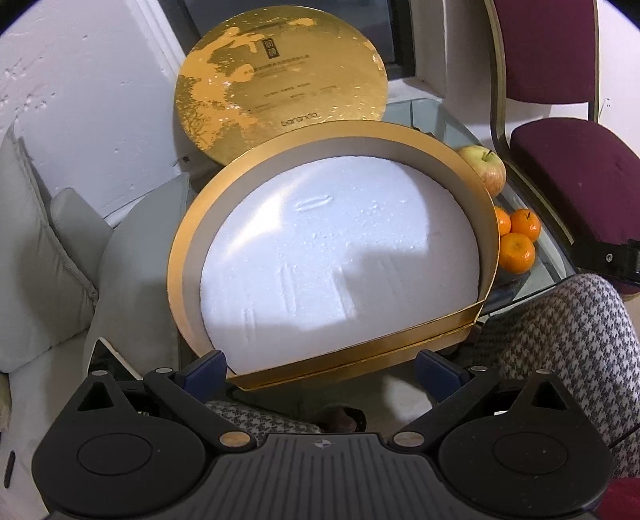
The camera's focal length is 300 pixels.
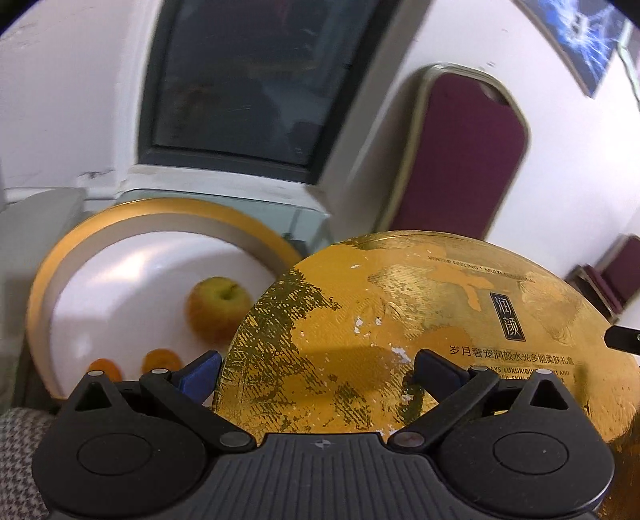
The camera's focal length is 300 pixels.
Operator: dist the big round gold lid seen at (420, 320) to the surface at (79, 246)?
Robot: ~41.4 centimeters.
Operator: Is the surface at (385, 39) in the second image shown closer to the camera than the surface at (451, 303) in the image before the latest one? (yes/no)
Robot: No.
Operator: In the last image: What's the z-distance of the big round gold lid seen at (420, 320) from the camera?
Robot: ~16.5 centimeters.
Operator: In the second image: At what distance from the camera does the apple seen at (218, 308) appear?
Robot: ~27.7 centimeters.
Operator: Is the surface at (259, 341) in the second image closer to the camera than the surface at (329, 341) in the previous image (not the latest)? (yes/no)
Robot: Yes.
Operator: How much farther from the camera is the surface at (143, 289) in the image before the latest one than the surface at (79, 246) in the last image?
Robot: 8.8 centimeters.
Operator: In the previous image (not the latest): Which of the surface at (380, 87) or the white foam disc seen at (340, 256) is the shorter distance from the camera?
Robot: The white foam disc seen at (340, 256).
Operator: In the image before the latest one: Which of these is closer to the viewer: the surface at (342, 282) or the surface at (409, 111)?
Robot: The surface at (342, 282).
